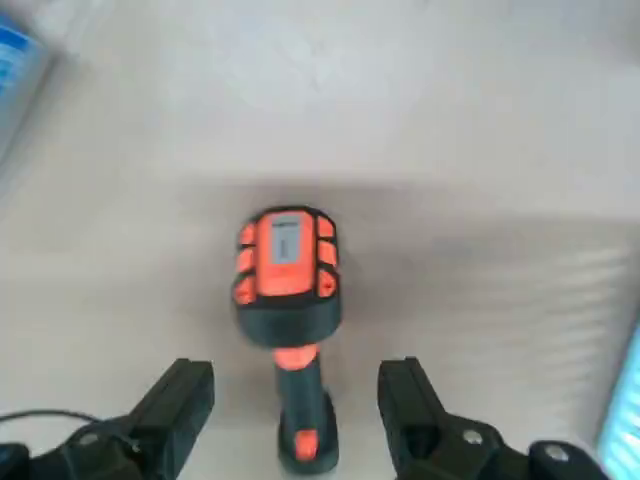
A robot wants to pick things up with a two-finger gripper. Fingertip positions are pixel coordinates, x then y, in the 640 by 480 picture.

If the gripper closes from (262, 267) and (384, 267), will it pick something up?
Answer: No

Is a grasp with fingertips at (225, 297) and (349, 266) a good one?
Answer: Yes

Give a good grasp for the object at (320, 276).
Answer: [[219, 284], [355, 271]]

